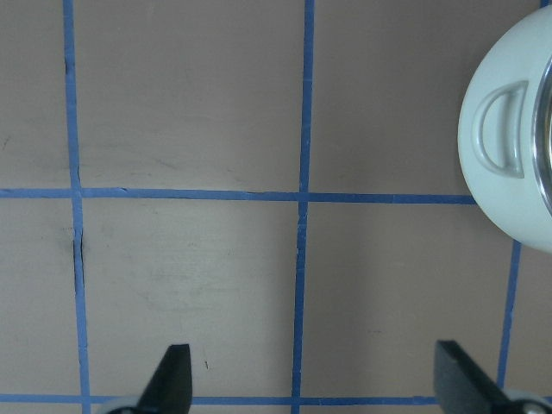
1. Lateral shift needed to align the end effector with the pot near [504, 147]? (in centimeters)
17.1 centimetres right.
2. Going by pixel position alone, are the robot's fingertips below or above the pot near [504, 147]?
Below.
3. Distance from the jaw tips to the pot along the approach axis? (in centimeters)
Approximately 17.1 centimetres.
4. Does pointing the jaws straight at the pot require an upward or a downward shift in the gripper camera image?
Up.
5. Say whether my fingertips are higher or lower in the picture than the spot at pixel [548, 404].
Higher.
